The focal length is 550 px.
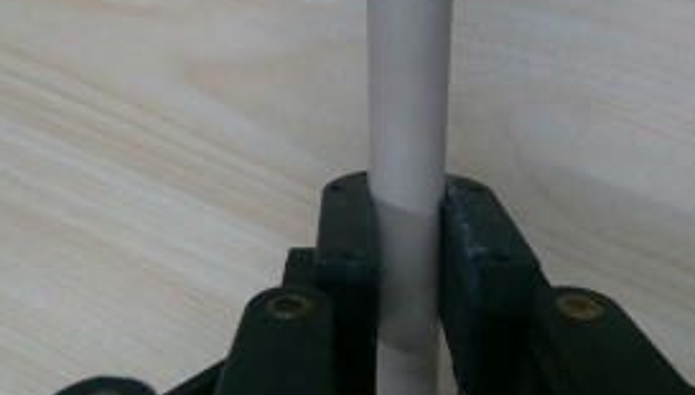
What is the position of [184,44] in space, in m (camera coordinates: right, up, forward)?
(-0.046, 0.043, 0.156)

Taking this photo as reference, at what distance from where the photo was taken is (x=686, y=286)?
12.6cm

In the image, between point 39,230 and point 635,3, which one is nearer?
point 635,3

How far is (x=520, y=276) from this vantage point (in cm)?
7.3

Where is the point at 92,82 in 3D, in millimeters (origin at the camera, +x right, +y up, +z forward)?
(-74, 33, 160)

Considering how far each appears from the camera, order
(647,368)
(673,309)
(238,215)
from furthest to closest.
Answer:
(238,215), (673,309), (647,368)

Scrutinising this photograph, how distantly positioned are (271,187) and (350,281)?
0.250 ft

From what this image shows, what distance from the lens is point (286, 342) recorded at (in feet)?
0.21

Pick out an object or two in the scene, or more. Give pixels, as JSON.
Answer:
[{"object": "handle", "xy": [408, 72]}]

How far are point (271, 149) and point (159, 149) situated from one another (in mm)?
33

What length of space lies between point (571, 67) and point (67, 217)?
142 mm

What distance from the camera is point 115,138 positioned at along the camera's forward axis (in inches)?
6.19

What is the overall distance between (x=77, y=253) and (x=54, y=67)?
0.183 ft

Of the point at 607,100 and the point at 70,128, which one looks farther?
the point at 70,128

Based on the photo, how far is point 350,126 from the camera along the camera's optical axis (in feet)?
0.47

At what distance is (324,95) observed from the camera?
0.15 m

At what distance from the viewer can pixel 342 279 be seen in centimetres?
7.5

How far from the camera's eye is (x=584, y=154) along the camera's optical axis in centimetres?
13.3
